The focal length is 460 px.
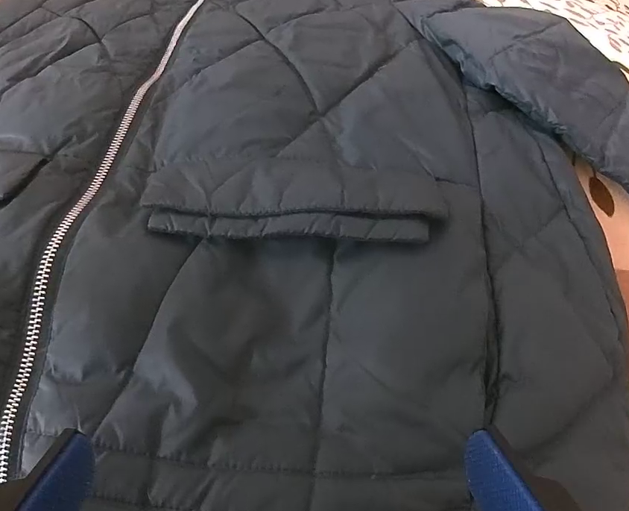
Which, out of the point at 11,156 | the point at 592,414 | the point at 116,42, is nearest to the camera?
the point at 592,414

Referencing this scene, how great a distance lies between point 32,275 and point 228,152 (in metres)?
0.117

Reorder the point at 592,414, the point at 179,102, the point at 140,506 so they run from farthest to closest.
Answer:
the point at 179,102 > the point at 592,414 > the point at 140,506

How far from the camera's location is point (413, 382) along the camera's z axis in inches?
6.66

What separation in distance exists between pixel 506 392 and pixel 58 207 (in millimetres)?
222

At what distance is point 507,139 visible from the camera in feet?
0.886

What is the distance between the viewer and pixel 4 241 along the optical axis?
0.606ft

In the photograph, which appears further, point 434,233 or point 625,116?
point 625,116

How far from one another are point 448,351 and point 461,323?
1.4 centimetres

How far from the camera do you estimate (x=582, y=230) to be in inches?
9.01

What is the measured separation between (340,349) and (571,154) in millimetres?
236

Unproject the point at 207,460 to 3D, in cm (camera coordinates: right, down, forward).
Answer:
(-3.9, 7.4, 15.3)

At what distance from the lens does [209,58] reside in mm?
308

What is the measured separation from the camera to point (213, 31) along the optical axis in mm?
338

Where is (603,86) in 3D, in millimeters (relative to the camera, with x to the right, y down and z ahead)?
(232, -141, 300)

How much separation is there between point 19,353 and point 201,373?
0.273 feet

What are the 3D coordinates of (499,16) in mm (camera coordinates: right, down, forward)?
(164, -213, 344)

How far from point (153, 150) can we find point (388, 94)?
149 mm

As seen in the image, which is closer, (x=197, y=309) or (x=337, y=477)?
(x=337, y=477)

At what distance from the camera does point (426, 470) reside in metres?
0.152

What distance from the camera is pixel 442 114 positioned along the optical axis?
273 mm

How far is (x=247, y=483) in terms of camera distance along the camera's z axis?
5.88 inches

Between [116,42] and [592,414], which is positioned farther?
[116,42]
